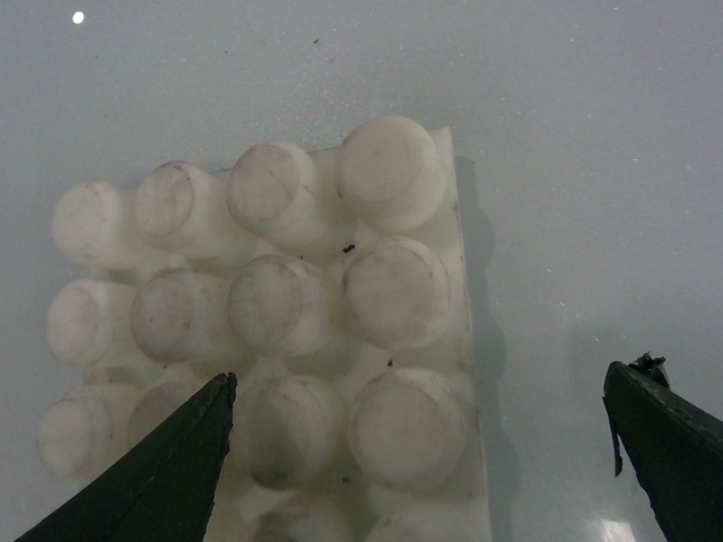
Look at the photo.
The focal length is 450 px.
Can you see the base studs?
Yes
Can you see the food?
No
